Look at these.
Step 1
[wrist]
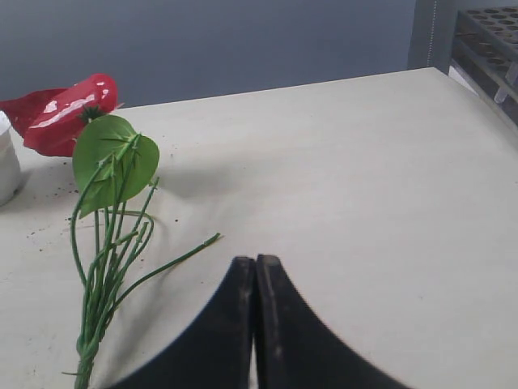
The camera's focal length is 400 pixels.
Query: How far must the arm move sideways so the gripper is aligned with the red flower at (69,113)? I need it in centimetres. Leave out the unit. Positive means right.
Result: -18.1
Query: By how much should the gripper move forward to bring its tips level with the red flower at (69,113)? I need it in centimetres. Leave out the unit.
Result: 29.2
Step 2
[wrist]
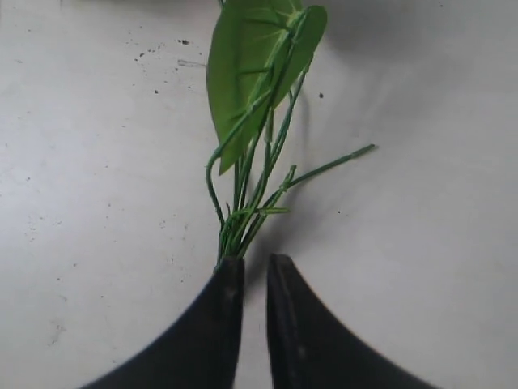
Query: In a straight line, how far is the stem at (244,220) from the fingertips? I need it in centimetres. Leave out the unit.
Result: 14.7
